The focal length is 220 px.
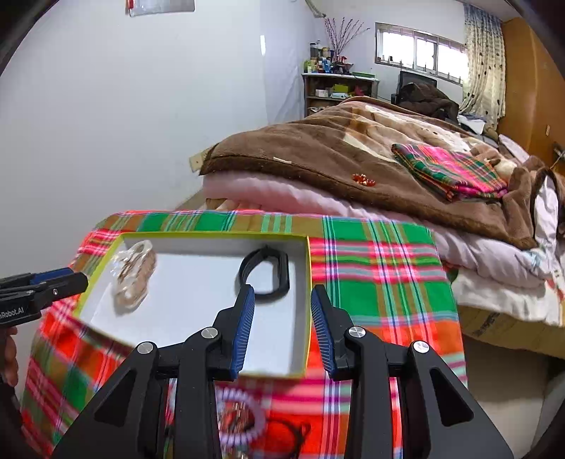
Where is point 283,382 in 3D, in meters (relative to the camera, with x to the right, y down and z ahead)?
(0.002, 0.127, 0.160)

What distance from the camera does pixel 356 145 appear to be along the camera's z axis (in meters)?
0.559

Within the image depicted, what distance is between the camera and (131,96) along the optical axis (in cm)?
63.1

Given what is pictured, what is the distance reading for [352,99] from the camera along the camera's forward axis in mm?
1314

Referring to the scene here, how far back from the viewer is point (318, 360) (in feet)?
0.563

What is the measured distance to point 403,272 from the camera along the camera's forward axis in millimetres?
232

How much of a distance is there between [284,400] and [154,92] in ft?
3.816

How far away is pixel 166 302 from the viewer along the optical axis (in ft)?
0.722

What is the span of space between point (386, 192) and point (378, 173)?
10.2 cm

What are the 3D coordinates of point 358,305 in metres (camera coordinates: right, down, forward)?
(0.081, 0.072, 0.208)

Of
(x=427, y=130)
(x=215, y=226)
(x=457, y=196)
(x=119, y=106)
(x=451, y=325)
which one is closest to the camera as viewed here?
(x=451, y=325)

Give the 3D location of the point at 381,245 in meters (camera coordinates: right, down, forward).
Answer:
(0.133, 0.011, 0.267)

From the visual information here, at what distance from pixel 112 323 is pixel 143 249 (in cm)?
10.7

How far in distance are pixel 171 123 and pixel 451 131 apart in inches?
69.08

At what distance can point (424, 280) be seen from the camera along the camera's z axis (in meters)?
0.219

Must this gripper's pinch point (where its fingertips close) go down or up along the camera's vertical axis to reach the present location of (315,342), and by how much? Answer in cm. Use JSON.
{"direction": "down", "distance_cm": 6.2}

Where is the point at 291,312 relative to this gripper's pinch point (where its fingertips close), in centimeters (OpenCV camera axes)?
(1.0, 3.9, 8.0)

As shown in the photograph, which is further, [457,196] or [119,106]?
[119,106]

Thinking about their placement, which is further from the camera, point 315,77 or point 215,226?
point 315,77

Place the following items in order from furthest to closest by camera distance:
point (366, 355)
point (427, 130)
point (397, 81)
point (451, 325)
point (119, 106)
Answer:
point (397, 81) > point (427, 130) > point (119, 106) > point (451, 325) > point (366, 355)

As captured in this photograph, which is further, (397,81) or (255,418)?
(397,81)

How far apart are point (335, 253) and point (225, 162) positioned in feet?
1.101

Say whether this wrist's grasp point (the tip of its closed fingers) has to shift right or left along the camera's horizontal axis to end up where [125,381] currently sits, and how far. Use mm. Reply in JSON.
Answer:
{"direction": "left", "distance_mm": 53}

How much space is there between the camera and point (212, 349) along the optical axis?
0.232 ft

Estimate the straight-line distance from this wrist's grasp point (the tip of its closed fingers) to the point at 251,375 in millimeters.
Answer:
73

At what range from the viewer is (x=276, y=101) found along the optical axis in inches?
62.32

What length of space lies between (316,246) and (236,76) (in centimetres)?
139.7
